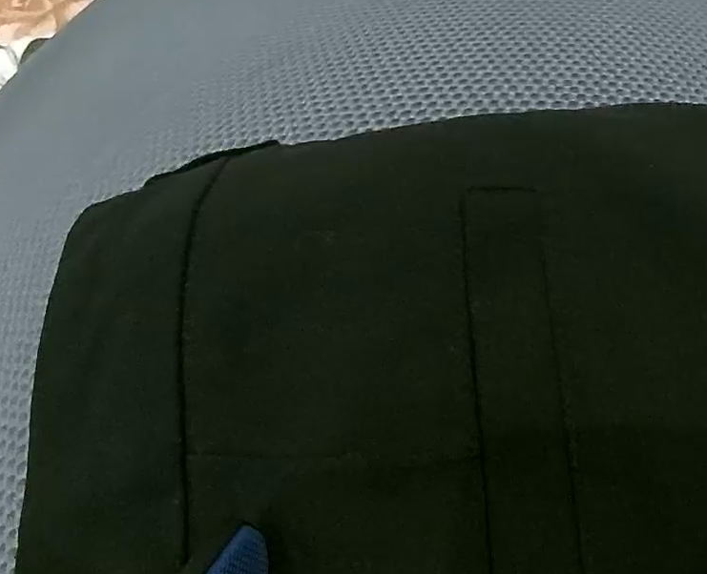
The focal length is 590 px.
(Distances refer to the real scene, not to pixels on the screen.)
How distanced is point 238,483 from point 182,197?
0.10 metres

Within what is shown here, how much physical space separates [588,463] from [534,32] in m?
0.21

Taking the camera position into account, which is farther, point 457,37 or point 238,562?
point 457,37

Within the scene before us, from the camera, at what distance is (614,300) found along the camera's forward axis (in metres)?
0.13

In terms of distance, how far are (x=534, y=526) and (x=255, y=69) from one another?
0.800 feet

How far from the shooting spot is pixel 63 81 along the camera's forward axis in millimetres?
350

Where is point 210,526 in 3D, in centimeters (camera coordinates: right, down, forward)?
(-3.5, 5.3, 12.6)

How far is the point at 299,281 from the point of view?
0.519ft

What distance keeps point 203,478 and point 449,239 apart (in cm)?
8.7

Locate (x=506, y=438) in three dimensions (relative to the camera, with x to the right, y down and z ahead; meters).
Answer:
(0.031, 0.031, 0.116)

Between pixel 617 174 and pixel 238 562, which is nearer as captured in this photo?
pixel 238 562

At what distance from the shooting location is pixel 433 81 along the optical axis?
0.756 ft

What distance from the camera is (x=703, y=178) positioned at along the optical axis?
147 mm

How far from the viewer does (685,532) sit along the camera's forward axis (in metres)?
0.10

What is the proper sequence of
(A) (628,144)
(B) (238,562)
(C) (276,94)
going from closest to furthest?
(B) (238,562) < (A) (628,144) < (C) (276,94)

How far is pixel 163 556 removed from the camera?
12.4 centimetres

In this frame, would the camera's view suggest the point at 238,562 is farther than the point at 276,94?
No

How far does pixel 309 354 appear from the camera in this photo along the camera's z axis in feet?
0.48

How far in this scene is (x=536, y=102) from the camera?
0.21 meters

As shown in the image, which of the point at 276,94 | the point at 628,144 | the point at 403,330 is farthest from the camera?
the point at 276,94

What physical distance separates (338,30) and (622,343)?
22.6 cm

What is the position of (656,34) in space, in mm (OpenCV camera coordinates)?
(129, -121, 227)

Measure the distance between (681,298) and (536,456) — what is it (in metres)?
0.05
